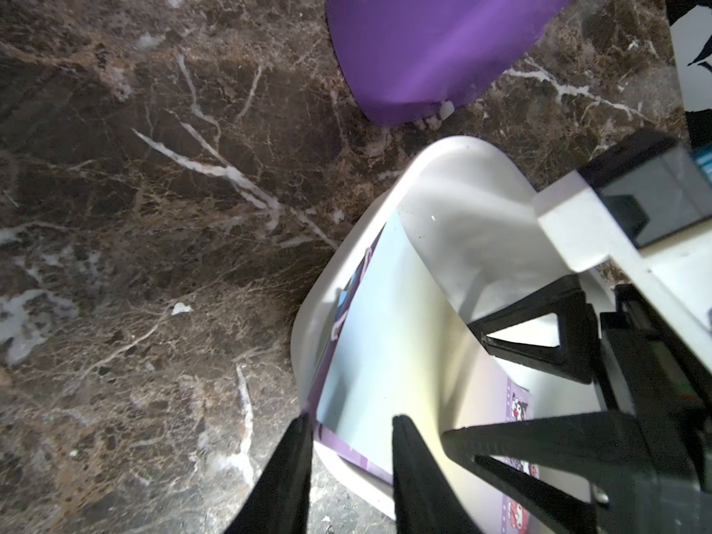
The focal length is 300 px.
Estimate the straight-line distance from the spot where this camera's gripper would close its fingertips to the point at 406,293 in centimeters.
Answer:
7.4

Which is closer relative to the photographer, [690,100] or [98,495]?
[98,495]

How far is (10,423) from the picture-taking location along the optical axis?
12.2 cm

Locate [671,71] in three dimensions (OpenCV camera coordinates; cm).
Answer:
(42.8, -24.9, 41.5)

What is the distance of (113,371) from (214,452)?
0.203 ft

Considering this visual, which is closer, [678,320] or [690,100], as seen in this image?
[678,320]

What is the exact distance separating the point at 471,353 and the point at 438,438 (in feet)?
0.20

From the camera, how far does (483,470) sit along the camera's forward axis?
0.14m

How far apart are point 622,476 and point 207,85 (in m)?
0.23

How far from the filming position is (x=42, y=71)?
130 mm

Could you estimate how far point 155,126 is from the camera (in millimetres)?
149

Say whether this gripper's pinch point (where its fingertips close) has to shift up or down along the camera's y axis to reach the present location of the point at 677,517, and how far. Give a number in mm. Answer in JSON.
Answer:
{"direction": "down", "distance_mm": 23}

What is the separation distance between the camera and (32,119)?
0.13 metres

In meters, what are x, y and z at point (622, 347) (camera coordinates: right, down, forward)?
(0.108, 0.031, 0.126)

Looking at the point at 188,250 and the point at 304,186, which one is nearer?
the point at 188,250

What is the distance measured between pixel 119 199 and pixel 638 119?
527mm

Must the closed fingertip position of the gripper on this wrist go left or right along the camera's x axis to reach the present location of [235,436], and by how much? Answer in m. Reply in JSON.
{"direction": "left", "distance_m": 0.061}

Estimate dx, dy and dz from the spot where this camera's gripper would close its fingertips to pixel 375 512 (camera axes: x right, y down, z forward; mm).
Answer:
(15, 96, 96)

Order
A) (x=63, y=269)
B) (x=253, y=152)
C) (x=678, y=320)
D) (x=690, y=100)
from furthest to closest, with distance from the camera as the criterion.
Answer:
(x=690, y=100) > (x=253, y=152) > (x=63, y=269) > (x=678, y=320)

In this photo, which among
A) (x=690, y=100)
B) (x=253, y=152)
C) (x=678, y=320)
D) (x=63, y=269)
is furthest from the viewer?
(x=690, y=100)

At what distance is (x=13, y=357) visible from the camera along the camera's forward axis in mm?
123

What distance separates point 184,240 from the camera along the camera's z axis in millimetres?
153

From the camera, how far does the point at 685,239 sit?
0.10 metres

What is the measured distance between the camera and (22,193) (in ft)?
0.41

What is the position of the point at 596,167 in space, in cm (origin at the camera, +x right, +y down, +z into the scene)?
(8.5, -3.3, 10.8)

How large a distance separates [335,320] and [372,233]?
38mm

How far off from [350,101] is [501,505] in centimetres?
25.5
